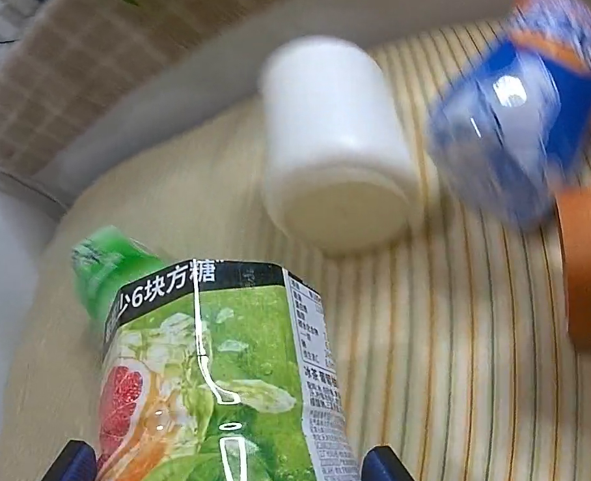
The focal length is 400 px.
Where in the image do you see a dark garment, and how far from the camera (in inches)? I can't spot any dark garment.
Locate a green tea-label cup and estimate the distance from the camera (inches). (223, 458), 3.1 inches
how far is it pixel (258, 213) to pixel (254, 330) around 6.6 inches
Depth to the blue-label cup, please. around 5.0 inches
